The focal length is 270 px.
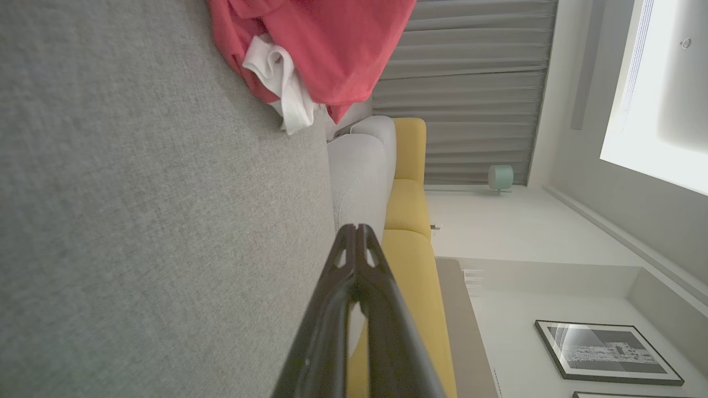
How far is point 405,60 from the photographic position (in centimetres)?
338.0

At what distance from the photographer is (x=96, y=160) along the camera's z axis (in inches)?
4.04

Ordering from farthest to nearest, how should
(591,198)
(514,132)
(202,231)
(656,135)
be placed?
(514,132) > (591,198) > (656,135) > (202,231)

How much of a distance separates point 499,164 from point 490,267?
7.113 ft

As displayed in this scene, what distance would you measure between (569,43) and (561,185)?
1.499 meters

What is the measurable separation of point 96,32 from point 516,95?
409.7cm

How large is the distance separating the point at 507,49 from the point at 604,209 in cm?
211.8

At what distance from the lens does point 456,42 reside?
127.16 inches

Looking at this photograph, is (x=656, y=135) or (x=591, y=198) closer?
(x=656, y=135)

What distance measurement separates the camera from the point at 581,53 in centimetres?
268.2

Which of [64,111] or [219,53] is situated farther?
[219,53]

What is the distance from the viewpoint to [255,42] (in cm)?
15.8

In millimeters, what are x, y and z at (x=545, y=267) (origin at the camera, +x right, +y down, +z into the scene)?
(1379, 405, 1920)

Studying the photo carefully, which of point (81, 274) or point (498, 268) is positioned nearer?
point (81, 274)

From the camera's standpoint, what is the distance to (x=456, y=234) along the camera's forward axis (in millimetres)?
2314

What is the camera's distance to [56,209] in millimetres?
89

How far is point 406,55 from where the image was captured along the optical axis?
3.354 meters

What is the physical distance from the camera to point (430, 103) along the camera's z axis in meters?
3.549

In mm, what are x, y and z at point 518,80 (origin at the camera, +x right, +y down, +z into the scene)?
(2008, -1617, 3259)

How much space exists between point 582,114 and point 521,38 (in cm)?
119.2

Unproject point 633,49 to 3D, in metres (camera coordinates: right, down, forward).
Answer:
(2.198, -1.281, 1.982)

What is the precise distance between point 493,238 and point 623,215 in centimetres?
113.6

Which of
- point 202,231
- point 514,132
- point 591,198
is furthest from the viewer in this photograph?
point 514,132
